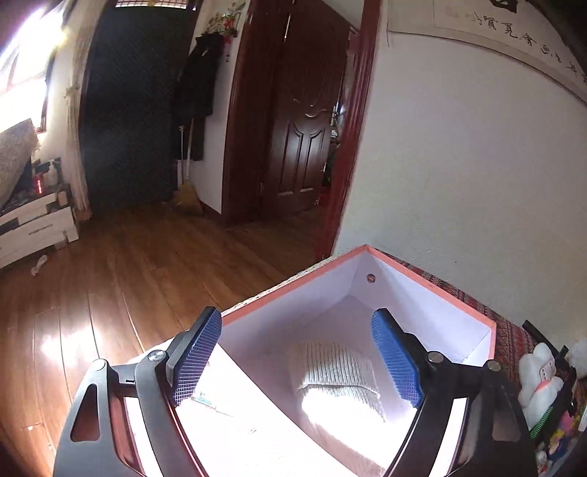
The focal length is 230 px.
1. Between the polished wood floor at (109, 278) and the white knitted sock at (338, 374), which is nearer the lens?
The white knitted sock
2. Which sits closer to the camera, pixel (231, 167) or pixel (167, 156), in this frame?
Pixel (231, 167)
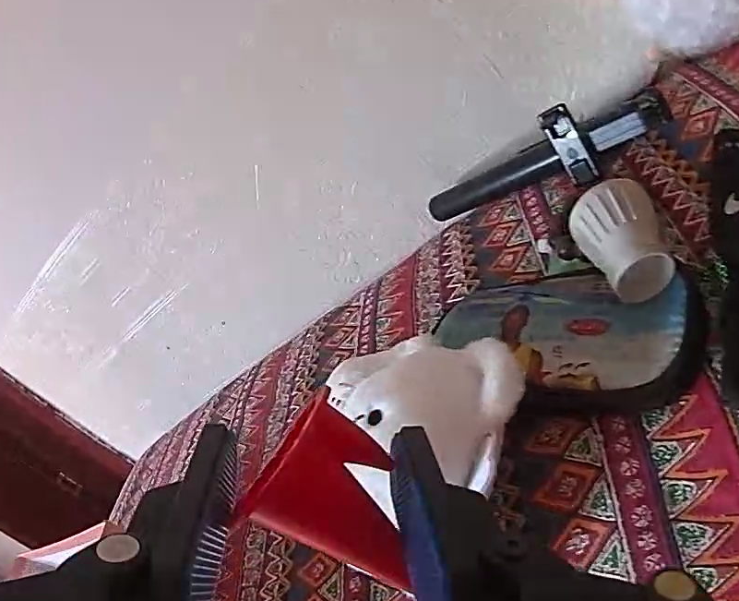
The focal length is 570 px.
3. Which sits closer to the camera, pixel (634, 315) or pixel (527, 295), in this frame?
Pixel (634, 315)
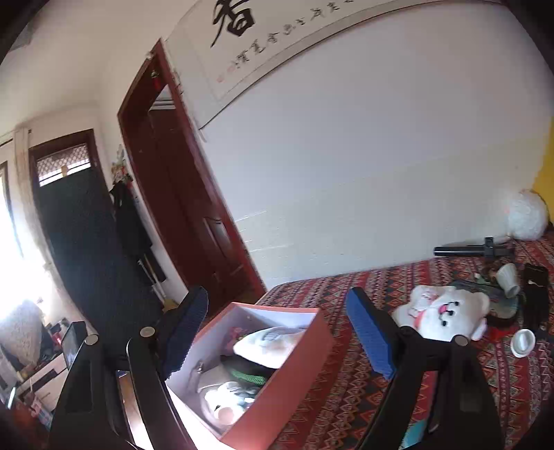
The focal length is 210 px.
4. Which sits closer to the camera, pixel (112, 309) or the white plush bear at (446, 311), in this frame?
The white plush bear at (446, 311)
